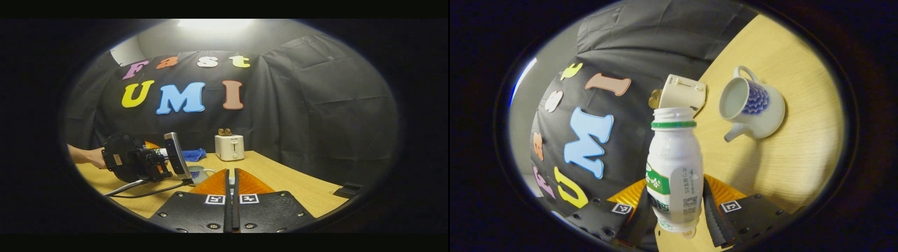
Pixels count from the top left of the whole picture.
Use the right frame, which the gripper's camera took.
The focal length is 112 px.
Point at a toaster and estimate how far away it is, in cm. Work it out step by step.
Location: (682, 93)
Endpoints: (662, 90), (705, 102)
Size in the image = sqrt((705 - 662)**2 + (102 - 90)**2) = 45 px
Real size ~ 15.2 cm
Depth = focal length * real size / size in the image = 112 * 15.2 / 45 = 37.8 cm
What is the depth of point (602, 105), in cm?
50.7
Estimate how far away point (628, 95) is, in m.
0.55
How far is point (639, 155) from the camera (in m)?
0.50
